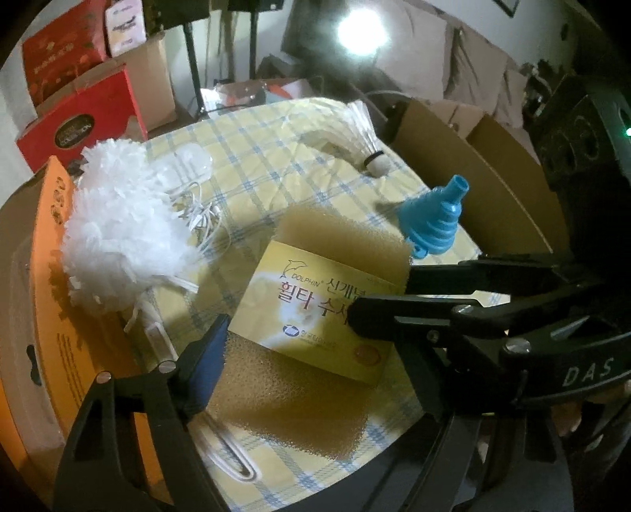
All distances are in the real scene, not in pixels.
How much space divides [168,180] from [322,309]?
0.197 m

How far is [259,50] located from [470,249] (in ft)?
3.512

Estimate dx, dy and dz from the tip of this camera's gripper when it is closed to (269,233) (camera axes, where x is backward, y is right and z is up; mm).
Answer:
(-72, -37, 52)

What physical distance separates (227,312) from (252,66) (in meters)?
0.958

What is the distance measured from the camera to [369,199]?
23.9 centimetres

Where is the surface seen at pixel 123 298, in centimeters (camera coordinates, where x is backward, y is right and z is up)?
(-10.7, -10.9, -2.6)

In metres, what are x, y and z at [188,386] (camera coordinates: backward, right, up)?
(-0.062, -0.040, -0.042)

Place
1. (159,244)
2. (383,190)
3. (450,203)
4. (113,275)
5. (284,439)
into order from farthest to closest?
(383,190) → (450,203) → (159,244) → (113,275) → (284,439)

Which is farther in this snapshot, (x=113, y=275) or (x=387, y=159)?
(x=387, y=159)

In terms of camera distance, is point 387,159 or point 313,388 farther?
point 387,159

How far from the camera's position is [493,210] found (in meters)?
0.230

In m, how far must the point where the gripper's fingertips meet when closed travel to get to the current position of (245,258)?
0.085

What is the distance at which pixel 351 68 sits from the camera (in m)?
0.499

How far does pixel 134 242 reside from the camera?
11.9 cm

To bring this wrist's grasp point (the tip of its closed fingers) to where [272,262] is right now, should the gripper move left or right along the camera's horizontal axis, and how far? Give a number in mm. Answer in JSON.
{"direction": "left", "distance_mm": 19}

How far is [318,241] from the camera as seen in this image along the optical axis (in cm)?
12.4

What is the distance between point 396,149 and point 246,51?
33.76 inches

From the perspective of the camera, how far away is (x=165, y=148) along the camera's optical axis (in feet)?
0.778

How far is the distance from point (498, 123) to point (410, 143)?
0.262 meters

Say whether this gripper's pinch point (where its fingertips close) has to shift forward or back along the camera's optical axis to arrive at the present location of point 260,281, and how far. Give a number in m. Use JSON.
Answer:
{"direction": "back", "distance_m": 0.019}

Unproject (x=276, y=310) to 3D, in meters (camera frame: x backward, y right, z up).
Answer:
(-0.106, -0.016, -0.026)

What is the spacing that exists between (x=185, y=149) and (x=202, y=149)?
0.072 feet

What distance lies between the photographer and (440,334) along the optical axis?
7.0 centimetres

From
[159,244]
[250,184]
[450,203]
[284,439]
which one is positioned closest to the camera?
[284,439]

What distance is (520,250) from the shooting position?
0.683ft

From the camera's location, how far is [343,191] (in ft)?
0.782

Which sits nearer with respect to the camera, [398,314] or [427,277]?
[398,314]
